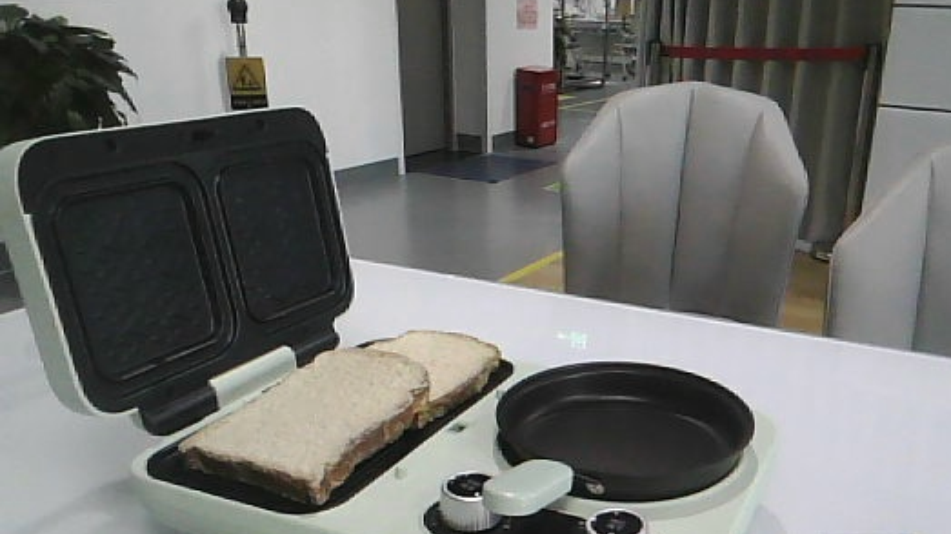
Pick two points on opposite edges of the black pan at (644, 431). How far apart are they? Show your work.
Real span: about 15.5 cm
Edge pixels: (499, 431), (753, 431)
Span in pixels = 753 - 499 = 254 px
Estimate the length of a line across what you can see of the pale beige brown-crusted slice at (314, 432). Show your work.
Real span: about 13.2 cm
Edge pixels: (239, 480), (421, 366)
Span in pixels = sqrt((421 - 239)^2 + (480 - 366)^2) = 215 px
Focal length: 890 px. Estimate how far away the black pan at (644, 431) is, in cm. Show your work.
Depth = focal length * real span / span in pixels = 890 * 15.5 / 254 = 54.3 cm
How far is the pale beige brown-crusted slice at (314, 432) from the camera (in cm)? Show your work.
Depth = focal length * real span / span in pixels = 890 * 13.2 / 215 = 54.6 cm
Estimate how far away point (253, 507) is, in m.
0.49
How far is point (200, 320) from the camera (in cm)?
59.9
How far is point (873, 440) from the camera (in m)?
0.71
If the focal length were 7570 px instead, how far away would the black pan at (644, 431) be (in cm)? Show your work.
Depth = focal length * real span / span in pixels = 7570 * 15.5 / 254 = 461.9 cm
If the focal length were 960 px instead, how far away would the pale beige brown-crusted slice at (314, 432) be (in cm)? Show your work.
Depth = focal length * real span / span in pixels = 960 * 13.2 / 215 = 58.9 cm
